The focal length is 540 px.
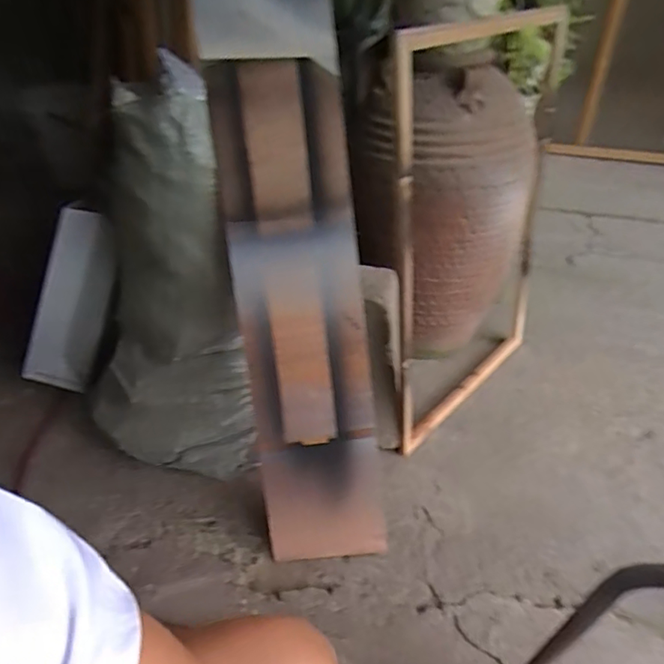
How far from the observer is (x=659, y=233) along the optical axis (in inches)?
70.81

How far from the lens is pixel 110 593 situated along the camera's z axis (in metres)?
0.331

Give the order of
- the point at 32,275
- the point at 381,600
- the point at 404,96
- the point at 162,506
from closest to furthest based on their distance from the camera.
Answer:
the point at 404,96 → the point at 381,600 → the point at 162,506 → the point at 32,275

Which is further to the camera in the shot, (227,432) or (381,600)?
(227,432)

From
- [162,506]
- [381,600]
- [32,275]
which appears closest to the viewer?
[381,600]

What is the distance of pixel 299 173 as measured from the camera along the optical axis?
775mm

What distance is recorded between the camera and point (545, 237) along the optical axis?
1761 mm

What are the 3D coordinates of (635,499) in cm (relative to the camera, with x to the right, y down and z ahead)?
(53.1, 29.3, 92.2)

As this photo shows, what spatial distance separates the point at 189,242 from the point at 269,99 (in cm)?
24.6

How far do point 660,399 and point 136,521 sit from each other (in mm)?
1084

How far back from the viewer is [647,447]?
1038 mm

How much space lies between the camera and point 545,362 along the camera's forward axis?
4.068 ft

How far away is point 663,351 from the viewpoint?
4.226 feet

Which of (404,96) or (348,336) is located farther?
(348,336)

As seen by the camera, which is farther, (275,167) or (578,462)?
(578,462)

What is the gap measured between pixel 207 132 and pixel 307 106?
0.141 m

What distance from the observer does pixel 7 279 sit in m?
1.455

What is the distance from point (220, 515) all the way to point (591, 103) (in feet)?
7.981

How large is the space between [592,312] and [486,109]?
68.1 cm

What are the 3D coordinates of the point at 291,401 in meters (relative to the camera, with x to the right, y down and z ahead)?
(-0.063, 0.107, 0.828)

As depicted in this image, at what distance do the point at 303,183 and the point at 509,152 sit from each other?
42.6 cm

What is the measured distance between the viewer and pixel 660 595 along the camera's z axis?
2.559ft

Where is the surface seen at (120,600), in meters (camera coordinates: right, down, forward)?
(-0.134, 0.170, 0.335)
